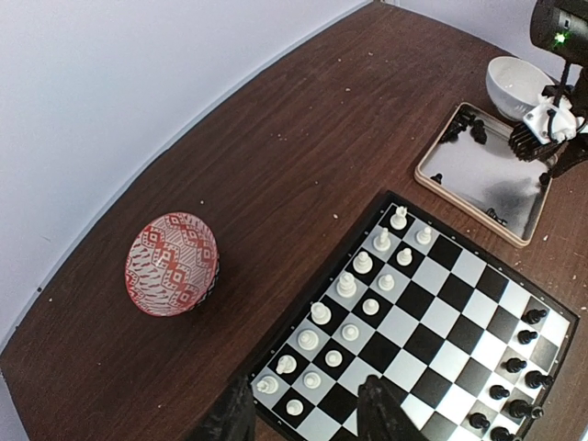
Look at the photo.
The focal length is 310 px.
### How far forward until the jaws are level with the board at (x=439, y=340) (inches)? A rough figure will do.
6 inches

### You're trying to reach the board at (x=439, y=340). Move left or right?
right

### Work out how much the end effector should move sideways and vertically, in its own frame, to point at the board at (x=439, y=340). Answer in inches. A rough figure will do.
right by 5 inches, down by 5 inches

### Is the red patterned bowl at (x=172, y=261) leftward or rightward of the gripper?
left

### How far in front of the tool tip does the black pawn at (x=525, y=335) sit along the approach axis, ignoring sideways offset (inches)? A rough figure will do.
5 inches

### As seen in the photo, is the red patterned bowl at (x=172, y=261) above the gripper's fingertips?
yes

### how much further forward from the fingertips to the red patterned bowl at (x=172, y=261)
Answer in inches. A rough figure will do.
10 inches

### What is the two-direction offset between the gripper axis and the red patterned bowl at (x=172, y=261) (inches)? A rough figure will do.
left by 6 inches, down by 4 inches

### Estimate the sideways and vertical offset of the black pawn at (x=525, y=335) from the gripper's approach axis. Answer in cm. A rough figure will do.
right by 23 centimetres, down by 12 centimetres

